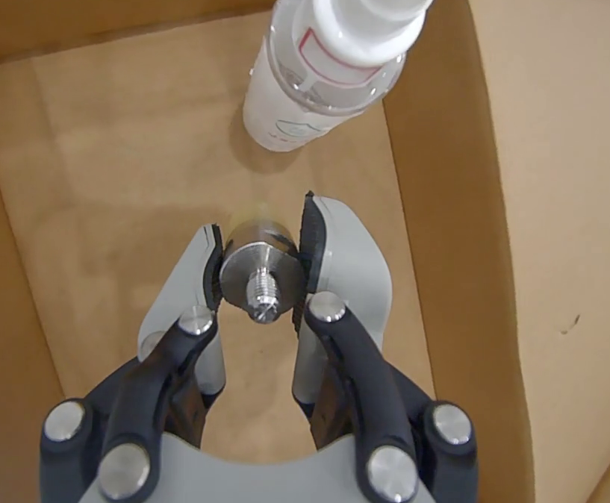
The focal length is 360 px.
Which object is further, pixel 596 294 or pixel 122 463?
pixel 596 294

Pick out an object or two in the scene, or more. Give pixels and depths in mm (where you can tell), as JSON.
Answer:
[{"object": "white bottle", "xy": [331, 64], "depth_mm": 81}, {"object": "shiny threaded metal cylinder", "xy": [260, 284]}]

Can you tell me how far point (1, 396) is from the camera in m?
0.133

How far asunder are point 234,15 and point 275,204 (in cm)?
9.9

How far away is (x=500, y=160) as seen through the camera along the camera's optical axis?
0.143 meters

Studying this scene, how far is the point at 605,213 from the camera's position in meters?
0.209

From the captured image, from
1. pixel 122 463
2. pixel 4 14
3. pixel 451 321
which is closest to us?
pixel 122 463

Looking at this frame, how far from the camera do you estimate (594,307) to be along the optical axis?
0.666 ft

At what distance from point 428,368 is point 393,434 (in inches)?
7.07

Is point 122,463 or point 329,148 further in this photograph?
point 329,148

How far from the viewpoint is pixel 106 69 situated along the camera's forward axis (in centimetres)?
16.2

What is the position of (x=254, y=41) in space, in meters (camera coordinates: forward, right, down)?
(0.175, -0.026, -0.109)

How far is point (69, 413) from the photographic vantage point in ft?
0.227

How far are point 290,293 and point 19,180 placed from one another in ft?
0.495

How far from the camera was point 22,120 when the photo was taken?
156mm

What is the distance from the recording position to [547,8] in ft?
0.538

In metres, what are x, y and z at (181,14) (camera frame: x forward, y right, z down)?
(0.160, -0.060, -0.116)

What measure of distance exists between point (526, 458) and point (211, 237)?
178mm
